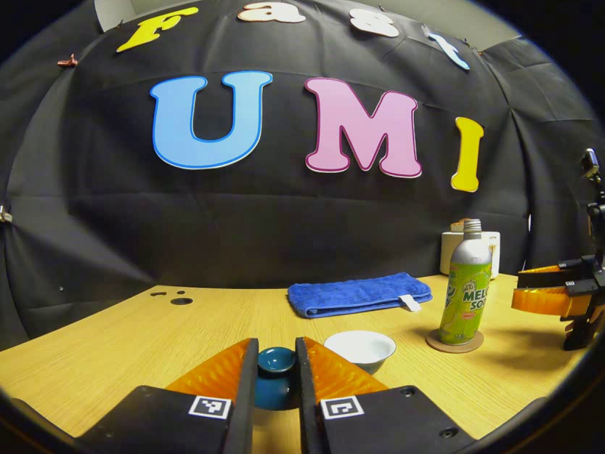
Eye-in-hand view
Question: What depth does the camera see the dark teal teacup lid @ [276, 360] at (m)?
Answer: 0.11

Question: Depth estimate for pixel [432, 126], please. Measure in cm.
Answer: 64

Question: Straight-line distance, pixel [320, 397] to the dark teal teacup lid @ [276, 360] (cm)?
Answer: 5

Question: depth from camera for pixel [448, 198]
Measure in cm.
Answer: 67

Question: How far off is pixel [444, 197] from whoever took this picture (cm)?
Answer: 66

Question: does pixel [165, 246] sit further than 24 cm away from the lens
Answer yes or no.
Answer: Yes

